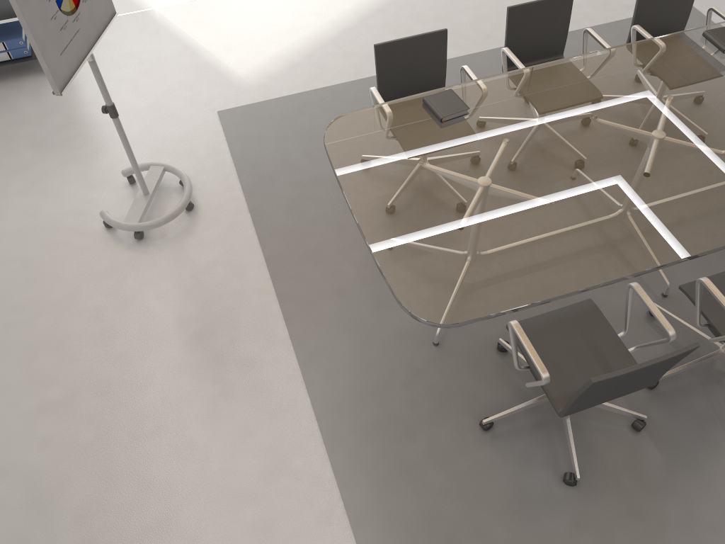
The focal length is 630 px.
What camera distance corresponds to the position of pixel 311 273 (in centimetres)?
339

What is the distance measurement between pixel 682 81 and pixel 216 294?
8.67 feet

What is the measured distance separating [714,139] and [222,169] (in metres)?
2.70

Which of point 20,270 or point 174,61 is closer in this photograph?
point 20,270

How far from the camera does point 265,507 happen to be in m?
2.64

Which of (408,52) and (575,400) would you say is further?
(408,52)

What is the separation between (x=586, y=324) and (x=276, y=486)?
149cm

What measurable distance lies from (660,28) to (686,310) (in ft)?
6.02

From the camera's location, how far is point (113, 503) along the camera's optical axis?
267 cm

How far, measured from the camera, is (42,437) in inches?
112

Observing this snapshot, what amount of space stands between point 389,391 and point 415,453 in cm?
32

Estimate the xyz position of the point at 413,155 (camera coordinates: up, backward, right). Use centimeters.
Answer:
(54, -289, 24)

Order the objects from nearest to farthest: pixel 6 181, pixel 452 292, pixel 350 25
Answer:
pixel 452 292 < pixel 6 181 < pixel 350 25

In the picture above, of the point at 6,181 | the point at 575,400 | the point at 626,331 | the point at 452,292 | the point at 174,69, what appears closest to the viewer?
the point at 575,400

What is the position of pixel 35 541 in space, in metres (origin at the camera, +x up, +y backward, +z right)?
(-1.11, -2.58, -1.34)

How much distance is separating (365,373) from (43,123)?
291 centimetres

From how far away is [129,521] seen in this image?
262 centimetres

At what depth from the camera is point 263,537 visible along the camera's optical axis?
257 cm

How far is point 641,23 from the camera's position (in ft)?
12.4

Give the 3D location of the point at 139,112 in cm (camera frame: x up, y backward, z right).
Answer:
(109, -430, -153)

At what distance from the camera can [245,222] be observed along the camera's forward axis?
3.65 m

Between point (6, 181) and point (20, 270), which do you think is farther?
point (6, 181)

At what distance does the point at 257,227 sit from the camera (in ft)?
11.8
